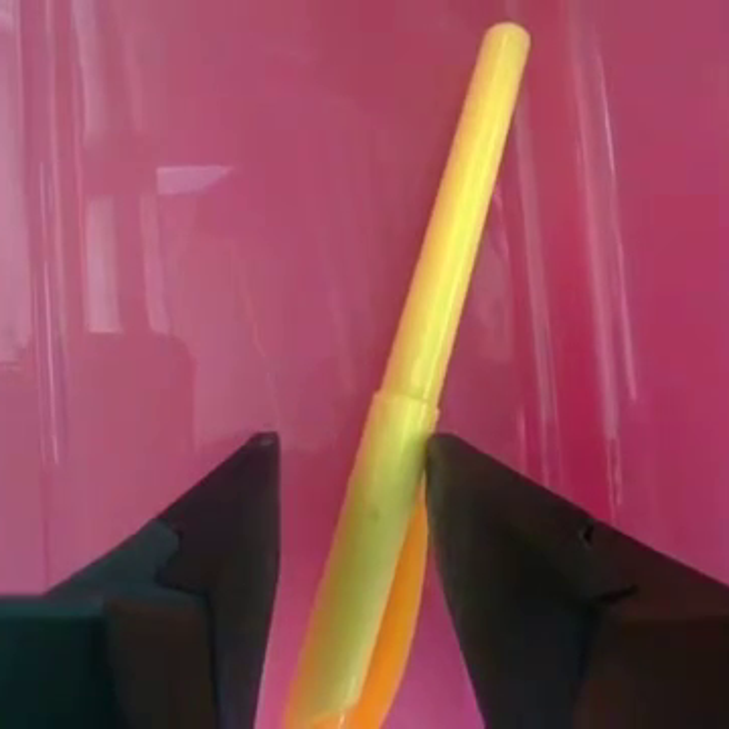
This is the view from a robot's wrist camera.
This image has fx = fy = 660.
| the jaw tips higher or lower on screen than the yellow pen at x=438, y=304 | lower |
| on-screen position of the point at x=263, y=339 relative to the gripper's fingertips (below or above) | above |
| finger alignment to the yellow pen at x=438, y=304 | 1.7 centimeters right, then 2.4 centimeters up |
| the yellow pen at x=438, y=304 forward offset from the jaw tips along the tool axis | 2.3 centimeters |
